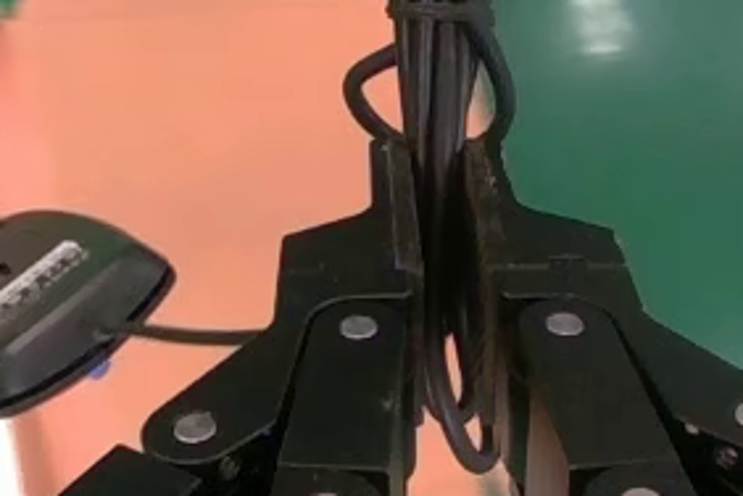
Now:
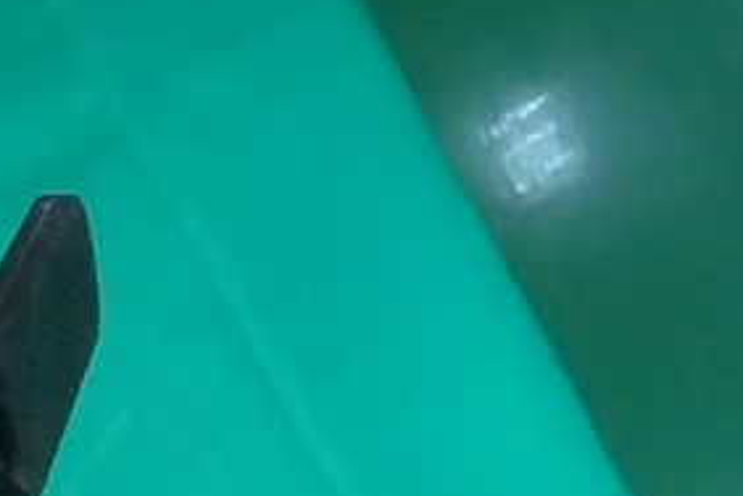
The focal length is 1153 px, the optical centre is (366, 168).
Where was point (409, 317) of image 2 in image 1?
out of view
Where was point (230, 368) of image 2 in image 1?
out of view
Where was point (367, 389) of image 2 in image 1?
out of view
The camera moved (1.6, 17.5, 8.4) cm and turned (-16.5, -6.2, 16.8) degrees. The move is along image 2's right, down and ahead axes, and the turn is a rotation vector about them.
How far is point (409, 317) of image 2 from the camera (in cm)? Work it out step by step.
In image 1: out of view, so can't triangulate
Depth: about 42.6 cm
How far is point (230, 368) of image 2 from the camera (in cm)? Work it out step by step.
In image 1: out of view, so can't triangulate
Depth: about 38.9 cm
